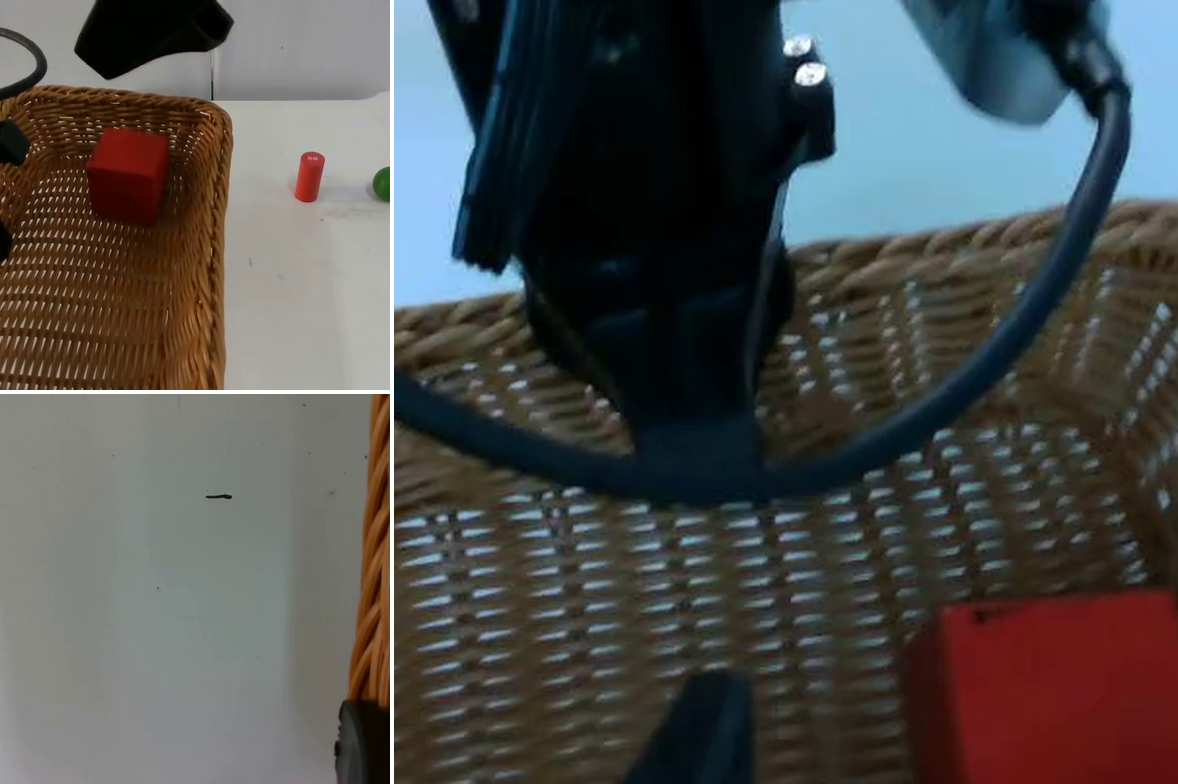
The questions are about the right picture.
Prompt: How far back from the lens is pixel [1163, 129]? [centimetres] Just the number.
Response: 55

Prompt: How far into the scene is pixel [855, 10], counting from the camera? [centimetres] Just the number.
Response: 55

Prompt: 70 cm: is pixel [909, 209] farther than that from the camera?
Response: no

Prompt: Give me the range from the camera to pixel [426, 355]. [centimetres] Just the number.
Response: 28

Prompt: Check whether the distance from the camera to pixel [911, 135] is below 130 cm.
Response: yes

